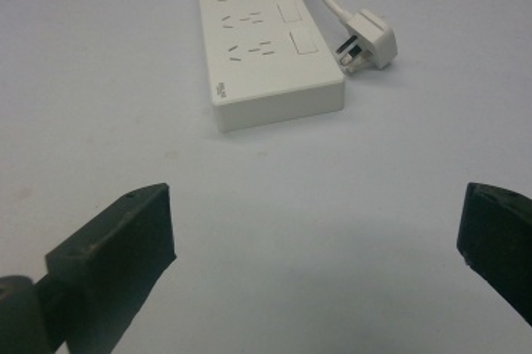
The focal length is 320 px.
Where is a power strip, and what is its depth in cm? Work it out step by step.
Position in the image: (275, 73)
Edges: (209, 66), (331, 51)
Size in the image = sqrt((331 - 209)^2 + (66 - 51)^2) = 123 px
Actual size: about 8.4 cm
Distance = focal length * actual size / size in the image = 320 * 8.4 / 123 = 21.9 cm
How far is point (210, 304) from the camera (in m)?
0.15
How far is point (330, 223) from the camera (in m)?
0.17
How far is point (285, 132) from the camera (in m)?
0.21
